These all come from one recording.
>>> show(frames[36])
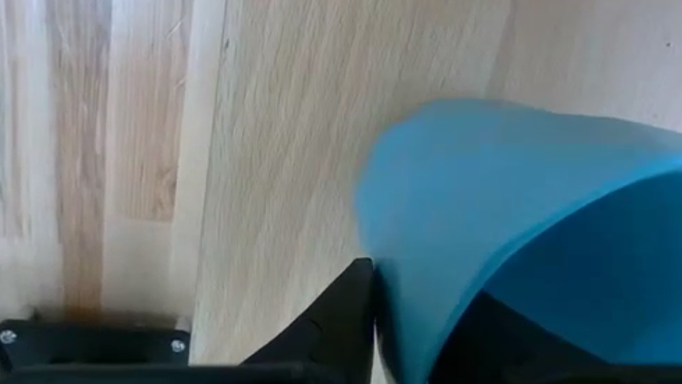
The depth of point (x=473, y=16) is 14.9 centimeters.
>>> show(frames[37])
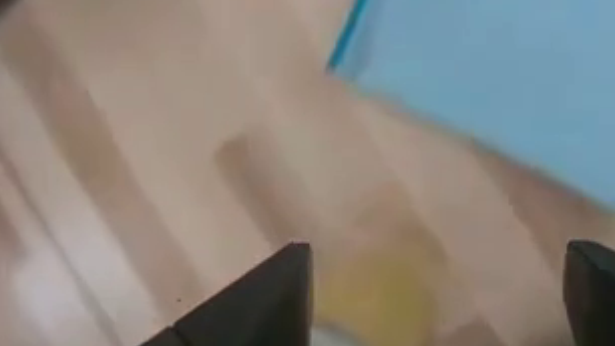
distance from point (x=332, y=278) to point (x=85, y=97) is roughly 18.6 centimeters
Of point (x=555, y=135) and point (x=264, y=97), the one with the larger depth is point (x=264, y=97).
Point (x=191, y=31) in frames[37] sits 37.3 centimeters from the camera.
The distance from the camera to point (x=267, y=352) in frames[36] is 6.2 centimeters.
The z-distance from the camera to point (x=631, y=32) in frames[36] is 15.9 centimeters.
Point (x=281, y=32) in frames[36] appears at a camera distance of 14.2 centimeters.
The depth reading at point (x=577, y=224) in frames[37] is 31.5 centimeters.
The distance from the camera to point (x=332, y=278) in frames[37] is 35.0 centimeters.
